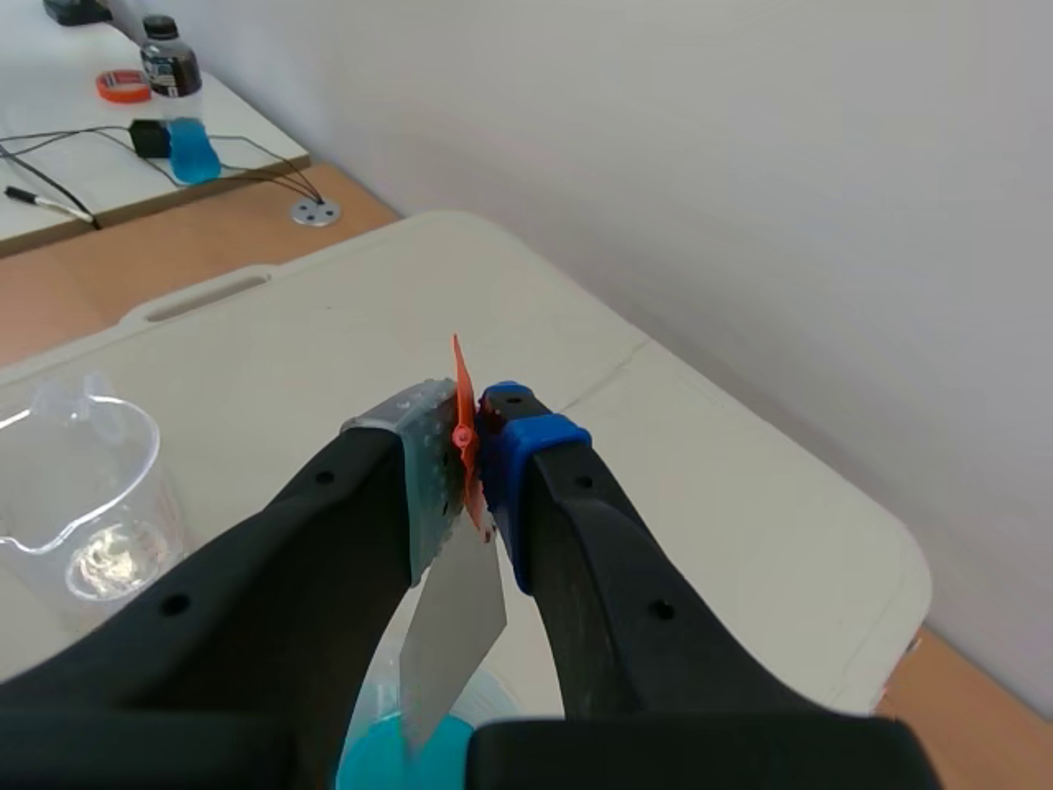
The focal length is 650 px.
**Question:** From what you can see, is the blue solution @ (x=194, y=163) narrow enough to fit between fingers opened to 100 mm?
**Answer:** Yes

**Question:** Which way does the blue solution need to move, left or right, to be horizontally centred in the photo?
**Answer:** Right

